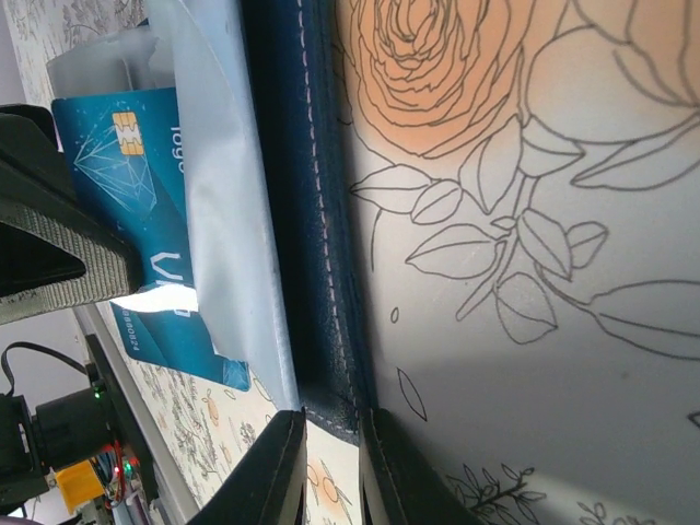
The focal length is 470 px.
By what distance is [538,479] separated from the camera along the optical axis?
67mm

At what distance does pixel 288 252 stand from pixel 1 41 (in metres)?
0.60

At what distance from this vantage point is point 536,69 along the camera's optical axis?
0.175 ft

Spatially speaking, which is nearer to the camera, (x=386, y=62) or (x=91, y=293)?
(x=386, y=62)

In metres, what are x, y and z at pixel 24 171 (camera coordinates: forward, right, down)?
(0.140, -0.100, -0.028)

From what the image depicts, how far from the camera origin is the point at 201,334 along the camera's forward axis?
0.14m

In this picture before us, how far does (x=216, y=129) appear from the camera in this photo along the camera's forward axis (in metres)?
0.09

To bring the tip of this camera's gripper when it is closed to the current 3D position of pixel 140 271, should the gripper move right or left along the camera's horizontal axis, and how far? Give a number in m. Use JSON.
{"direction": "left", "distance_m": 0.061}

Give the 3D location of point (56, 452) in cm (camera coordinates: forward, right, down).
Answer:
(39.1, -25.5, 16.4)

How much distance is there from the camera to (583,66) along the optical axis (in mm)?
49

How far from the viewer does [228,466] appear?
0.20 m

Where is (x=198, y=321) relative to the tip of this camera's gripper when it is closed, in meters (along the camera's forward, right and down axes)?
(0.039, -0.042, -0.018)

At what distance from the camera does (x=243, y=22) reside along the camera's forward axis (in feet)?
0.27

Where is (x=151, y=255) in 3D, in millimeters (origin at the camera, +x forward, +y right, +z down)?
(134, -58, -2)

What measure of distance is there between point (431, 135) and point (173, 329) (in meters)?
0.11

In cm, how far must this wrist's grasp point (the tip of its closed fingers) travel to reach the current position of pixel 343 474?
2.5

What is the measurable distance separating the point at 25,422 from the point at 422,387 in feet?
1.45

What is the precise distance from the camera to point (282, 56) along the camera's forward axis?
0.274ft

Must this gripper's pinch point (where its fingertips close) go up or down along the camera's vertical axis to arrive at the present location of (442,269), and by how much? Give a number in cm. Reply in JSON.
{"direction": "up", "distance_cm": 3.4}

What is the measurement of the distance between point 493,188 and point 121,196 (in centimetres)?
10.7

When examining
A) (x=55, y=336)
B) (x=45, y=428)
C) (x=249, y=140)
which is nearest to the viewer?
(x=249, y=140)

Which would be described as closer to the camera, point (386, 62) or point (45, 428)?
point (386, 62)

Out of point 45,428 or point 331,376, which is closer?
point 331,376

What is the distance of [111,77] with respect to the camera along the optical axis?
0.13 metres

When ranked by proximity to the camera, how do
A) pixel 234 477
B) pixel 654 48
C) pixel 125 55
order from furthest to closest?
pixel 125 55 → pixel 234 477 → pixel 654 48

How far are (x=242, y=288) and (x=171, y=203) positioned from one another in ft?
0.13

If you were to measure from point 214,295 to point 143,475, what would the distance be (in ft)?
1.09
